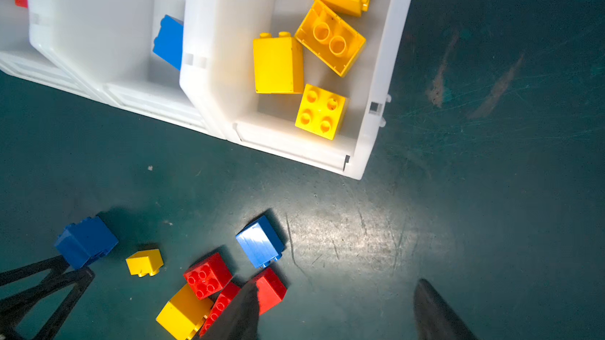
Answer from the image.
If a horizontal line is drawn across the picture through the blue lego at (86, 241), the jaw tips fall below it.
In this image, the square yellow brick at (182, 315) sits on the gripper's left.
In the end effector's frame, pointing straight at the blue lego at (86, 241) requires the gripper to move down.
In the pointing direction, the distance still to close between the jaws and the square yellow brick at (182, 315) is 10.1 centimetres.
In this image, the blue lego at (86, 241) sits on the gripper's left.
